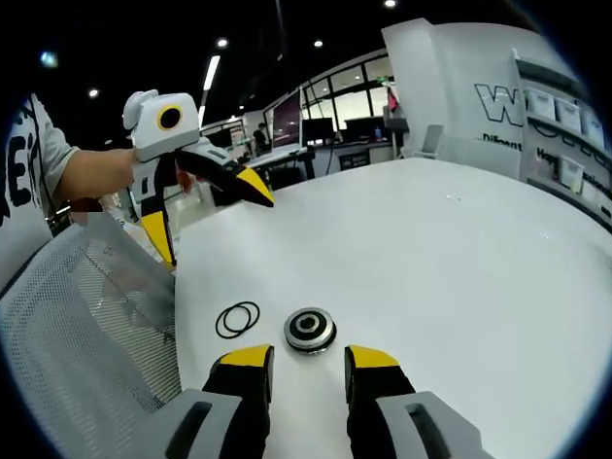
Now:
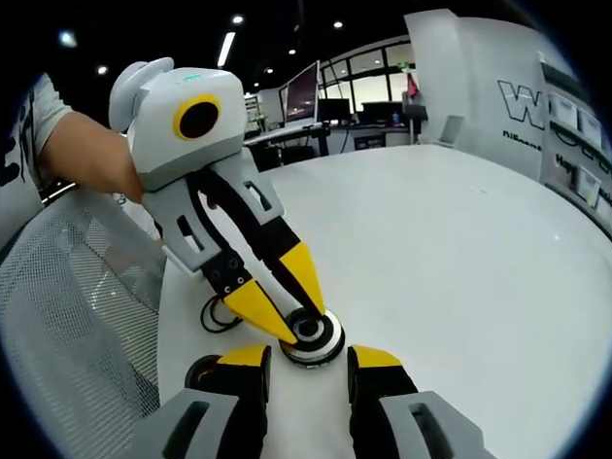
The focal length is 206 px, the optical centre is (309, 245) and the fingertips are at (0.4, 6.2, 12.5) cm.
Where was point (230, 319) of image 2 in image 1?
[241, 326]
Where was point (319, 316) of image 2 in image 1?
[314, 313]
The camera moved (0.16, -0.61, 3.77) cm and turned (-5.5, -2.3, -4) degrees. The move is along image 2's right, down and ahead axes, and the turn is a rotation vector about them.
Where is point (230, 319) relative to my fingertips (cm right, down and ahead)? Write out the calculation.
Match in image 1: (241, 326)
Lens distortion: small
Without the rotation = (241, 326) rotated by (5.5, 2.3, 4) degrees = (247, 299)
Disparity in y = 299 - 319 = -20 px
Pixels from centre = 299 - 245 = 54 px
Depth = (focal length · move down - pixels from centre · move ahead) / disparity = (206 · (-0.61) - 54 · 3.77) / (-20) = (-125.66 - 203.58) / (-20) = -329.24 / (-20) = 16.5 cm
Right of the camera ≈ -6.9 cm
Down from the camera ≈ 6.5 cm
Offset = (right, down, depth) - fingertips = (-6.9, 6.5, 16.5) - (0.4, 6.2, 12.5) = (-7.3, 0.3, 4.0) cm
If I closed now, would that point be between the fingertips? no
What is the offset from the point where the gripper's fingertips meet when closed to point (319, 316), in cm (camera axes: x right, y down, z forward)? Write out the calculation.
Match in image 1: (314, 313)
Lens distortion: small
Without the rotation = (314, 313) rotated by (5.5, 2.3, 4) degrees = (318, 292)
Disparity in y = 292 - 316 = -24 px
Pixels from centre = 292 - 245 = 47 px
Depth = (focal length · move down - pixels from centre · move ahead) / disparity = (206 · (-0.61) - 47 · 3.77) / (-24) = (-125.66 - 177.19) / (-24) = -302.85 / (-24) = 12.6 cm
Right of the camera ≈ 0.6 cm
Down from the camera ≈ 4.5 cm
Offset = (right, down, depth) - fingertips = (0.6, 4.5, 12.6) - (0.4, 6.2, 12.5) = (0.2, -1.7, 0.1) cm
If I closed now, would that point be between the fingertips? maybe
